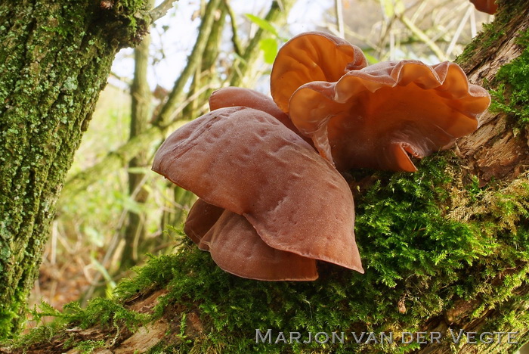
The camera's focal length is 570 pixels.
Measured in 3D, the distance from the surface at <343, 296> to the ear-shaped mushroom at <388, 113> is 60 millimetres.
The ear-shaped mushroom at <388, 113> is at a depth of 184 millimetres.
Measured from the camera, the wavy fungus cap at <260, 194> is 163 millimetres away.
Of the surface at <343, 296> and the surface at <161, 271>, the one farther from the camera is the surface at <161, 271>.
Depth-wise, of the surface at <481, 64> and the cluster of brown fungi, the nearer is the cluster of brown fungi.
The surface at <431, 161> sits 189 millimetres from the camera.
